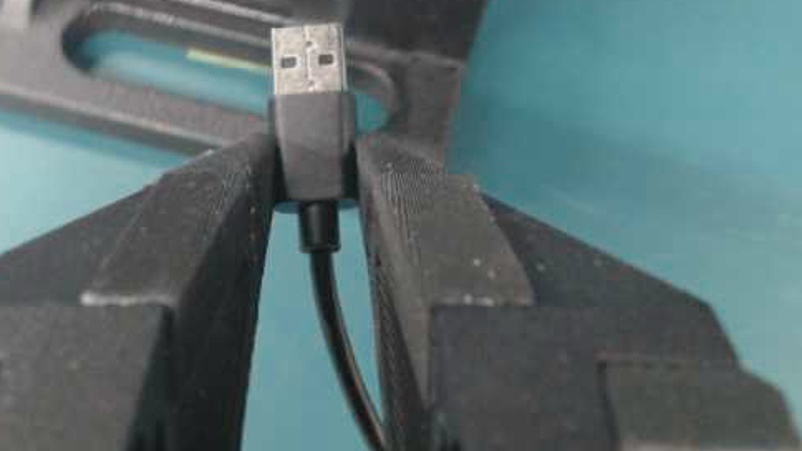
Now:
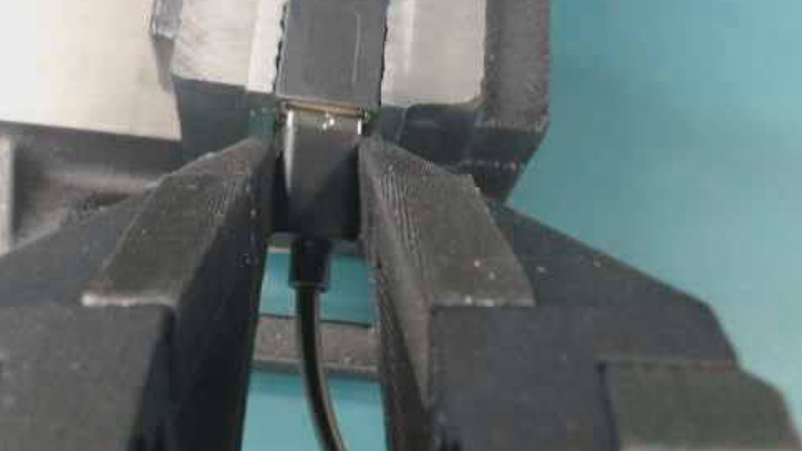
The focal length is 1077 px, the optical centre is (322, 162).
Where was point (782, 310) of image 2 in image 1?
[720, 175]
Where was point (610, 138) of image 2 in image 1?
[580, 9]
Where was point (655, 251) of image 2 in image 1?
[608, 109]
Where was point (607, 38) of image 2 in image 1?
out of view
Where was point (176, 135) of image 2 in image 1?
out of view
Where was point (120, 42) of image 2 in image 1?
out of view
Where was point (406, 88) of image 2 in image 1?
out of view
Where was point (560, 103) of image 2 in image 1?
out of view
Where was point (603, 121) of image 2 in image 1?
out of view
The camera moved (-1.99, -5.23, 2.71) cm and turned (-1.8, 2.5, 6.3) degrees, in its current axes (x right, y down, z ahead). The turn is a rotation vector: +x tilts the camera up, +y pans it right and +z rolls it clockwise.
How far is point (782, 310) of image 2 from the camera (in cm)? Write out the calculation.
In image 1: (720, 175)
Lens distortion: small
With the camera's turn undone = (720, 175) rotated by (1.8, -2.5, -6.3) degrees = (665, 101)
Shift in y = 101 - 310 = -209 px
Pixels from centre = 101 - 162 = -61 px
Depth = (focal length * move down - pixels from centre * move ahead) / shift = (1077 * (-5.23) - (-61) * 2.71) / (-209) = (-5632.71 - (-165.31)) / (-209) = -5467.4 / (-209) = 26.2 cm
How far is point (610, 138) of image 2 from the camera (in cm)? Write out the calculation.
In image 1: (580, 9)
Lens distortion: small
With the camera's turn undone = (580, 9) rotated by (1.8, -2.5, -6.3) degrees = (512, -49)
Shift in y = -49 - 138 = -187 px
Pixels from centre = -49 - 162 = -211 px
Depth = (focal length * move down - pixels from centre * move ahead) / shift = (1077 * (-5.23) - (-211) * 2.71) / (-187) = (-5632.71 - (-571.81)) / (-187) = -5060.9 / (-187) = 27.1 cm
